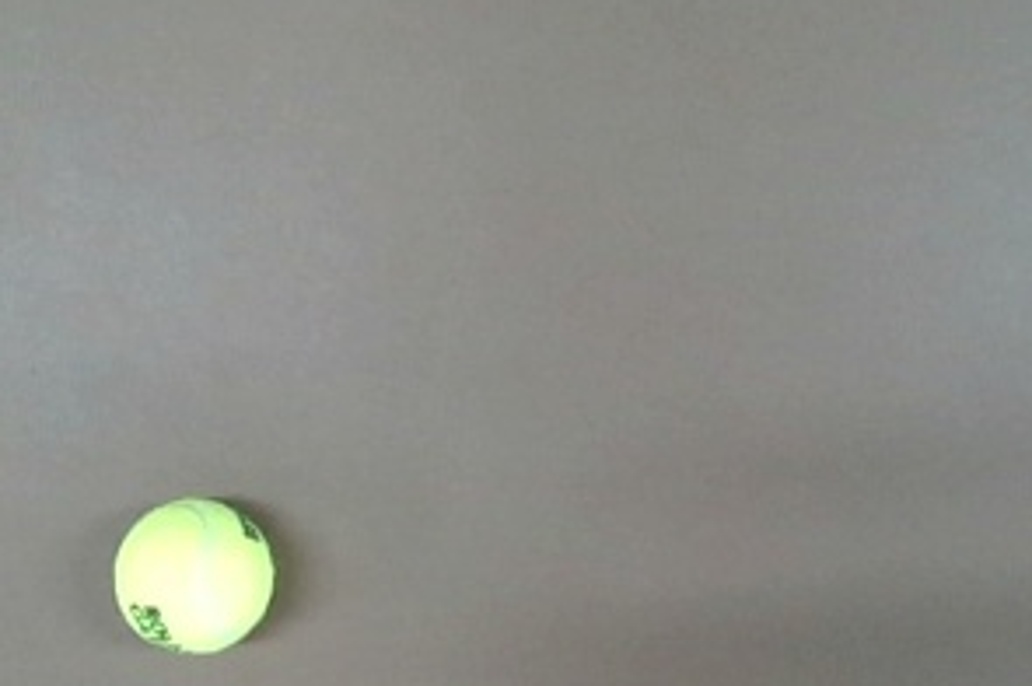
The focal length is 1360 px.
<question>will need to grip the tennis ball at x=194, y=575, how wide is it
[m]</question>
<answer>0.068 m</answer>
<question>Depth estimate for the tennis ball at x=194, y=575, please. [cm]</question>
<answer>57.9 cm</answer>
